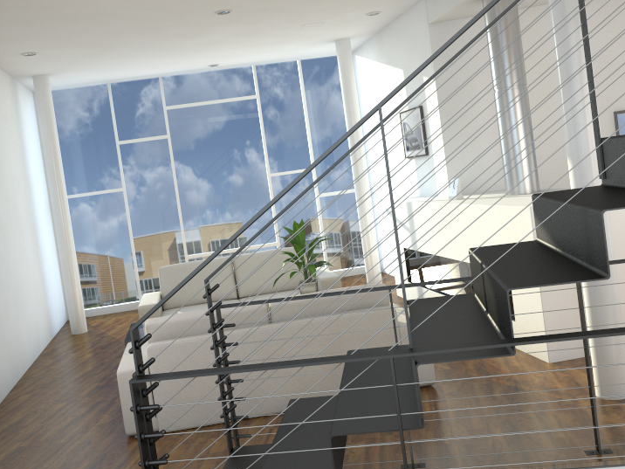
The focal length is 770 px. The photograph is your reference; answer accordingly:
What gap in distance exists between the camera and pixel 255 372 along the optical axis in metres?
3.90

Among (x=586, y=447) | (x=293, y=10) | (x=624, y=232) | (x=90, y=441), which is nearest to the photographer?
(x=586, y=447)

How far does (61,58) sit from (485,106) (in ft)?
11.4

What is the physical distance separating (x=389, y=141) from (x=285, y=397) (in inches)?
161

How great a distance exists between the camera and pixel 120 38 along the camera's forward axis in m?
5.84

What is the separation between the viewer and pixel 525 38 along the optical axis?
601cm

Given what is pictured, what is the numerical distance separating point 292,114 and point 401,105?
18.6ft

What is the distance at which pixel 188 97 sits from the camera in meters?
8.17

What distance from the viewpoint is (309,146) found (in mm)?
8422

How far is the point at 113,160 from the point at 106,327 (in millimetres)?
1850

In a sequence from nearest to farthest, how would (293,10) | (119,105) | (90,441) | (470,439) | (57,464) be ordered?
(470,439), (57,464), (90,441), (293,10), (119,105)

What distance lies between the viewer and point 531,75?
6.03 metres

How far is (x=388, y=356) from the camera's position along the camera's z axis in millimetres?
1950

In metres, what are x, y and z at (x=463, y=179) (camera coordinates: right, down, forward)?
(1.18, -0.43, 6.15)

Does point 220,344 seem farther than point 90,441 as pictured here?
No

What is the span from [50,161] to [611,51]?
4803 millimetres

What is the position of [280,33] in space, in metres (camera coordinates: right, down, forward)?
(-0.28, -1.73, 6.63)

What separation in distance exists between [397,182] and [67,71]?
10.7 ft

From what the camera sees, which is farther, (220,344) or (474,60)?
(474,60)

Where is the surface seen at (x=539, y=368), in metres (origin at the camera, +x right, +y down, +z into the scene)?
(1.19, 0.70, 4.16)

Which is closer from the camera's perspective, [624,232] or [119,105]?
[624,232]

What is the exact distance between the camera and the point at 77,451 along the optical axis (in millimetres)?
3719

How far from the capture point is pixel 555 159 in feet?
19.9
